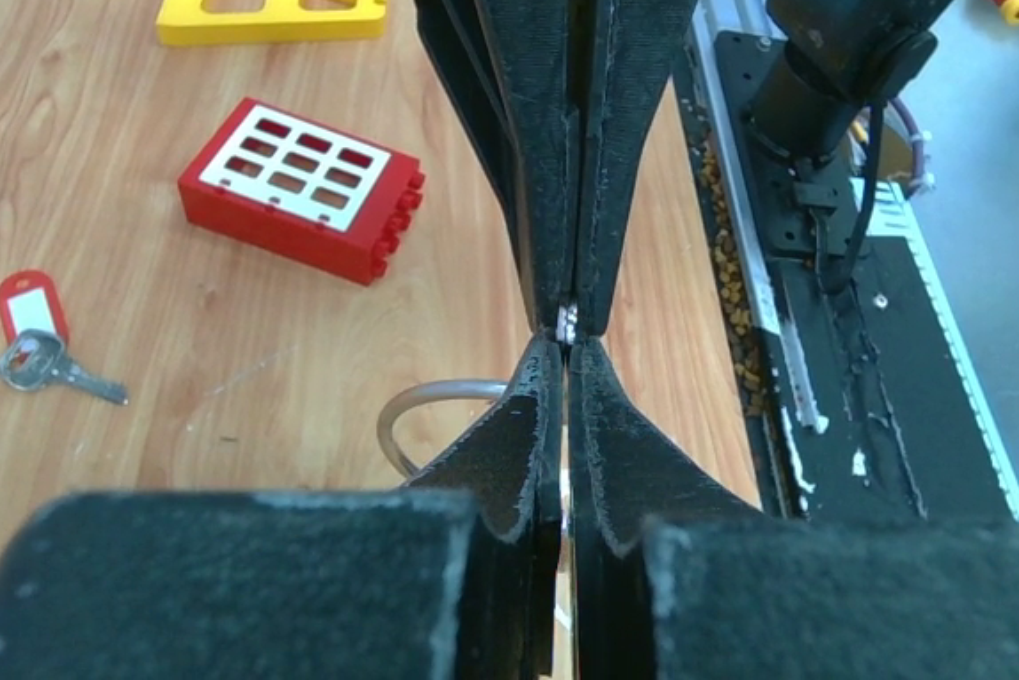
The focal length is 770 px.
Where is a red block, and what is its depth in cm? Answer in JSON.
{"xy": [302, 190], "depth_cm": 36.5}
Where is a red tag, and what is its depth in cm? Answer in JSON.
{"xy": [31, 311], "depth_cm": 33.1}
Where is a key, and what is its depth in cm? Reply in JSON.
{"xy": [36, 364], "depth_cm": 31.8}
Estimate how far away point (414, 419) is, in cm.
34.8
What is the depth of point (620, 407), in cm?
11.0
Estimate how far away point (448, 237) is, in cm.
41.0
